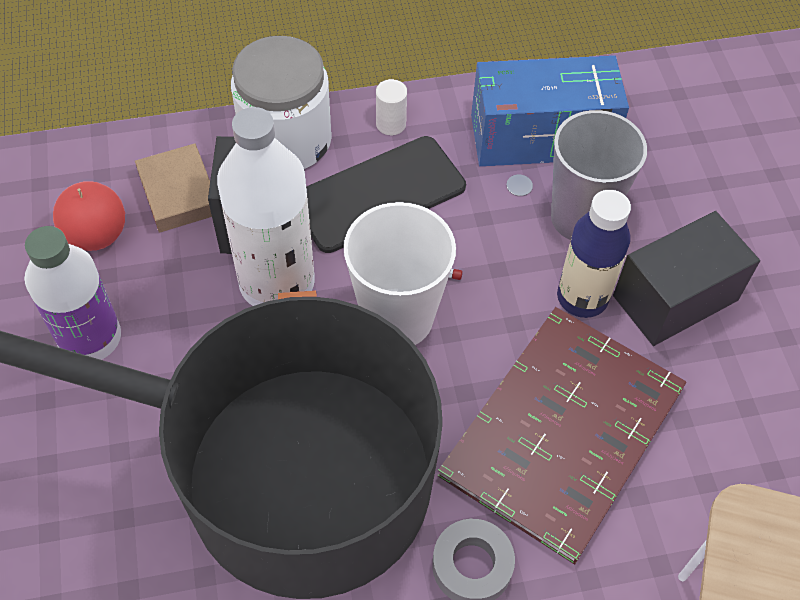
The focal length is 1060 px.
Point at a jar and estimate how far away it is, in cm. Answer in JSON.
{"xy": [286, 92], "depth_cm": 92.9}
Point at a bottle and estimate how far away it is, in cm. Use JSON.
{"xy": [70, 294], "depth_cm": 81.5}
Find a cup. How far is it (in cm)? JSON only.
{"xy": [400, 264], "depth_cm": 91.4}
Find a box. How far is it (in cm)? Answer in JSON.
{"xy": [175, 187], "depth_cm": 97.3}
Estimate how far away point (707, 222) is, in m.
0.91
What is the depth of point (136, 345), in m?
0.91
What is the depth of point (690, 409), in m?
0.89
